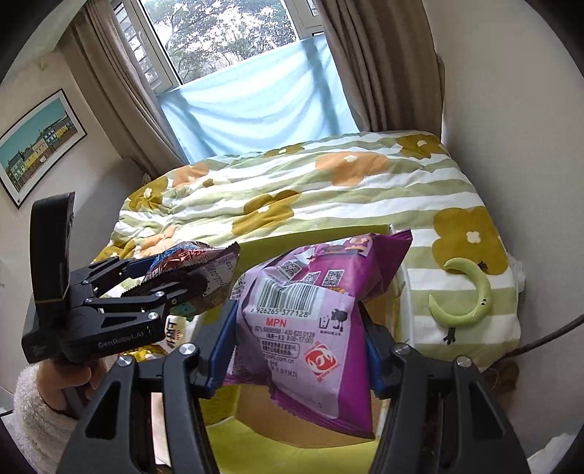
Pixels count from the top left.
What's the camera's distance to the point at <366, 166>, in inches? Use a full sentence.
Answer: The distance from the camera to the point at <366, 166> is 31.1 inches.
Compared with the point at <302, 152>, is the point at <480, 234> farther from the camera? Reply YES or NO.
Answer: NO
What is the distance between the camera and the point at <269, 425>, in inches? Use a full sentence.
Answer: The estimated depth of the point at <269, 425> from the camera is 9.8 inches.
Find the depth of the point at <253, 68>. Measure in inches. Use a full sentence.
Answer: The camera is separated from the point at <253, 68> by 38.7 inches.
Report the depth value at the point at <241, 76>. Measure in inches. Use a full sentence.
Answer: From the look of it, the point at <241, 76> is 40.3 inches from the camera.
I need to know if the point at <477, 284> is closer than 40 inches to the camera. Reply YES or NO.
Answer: YES
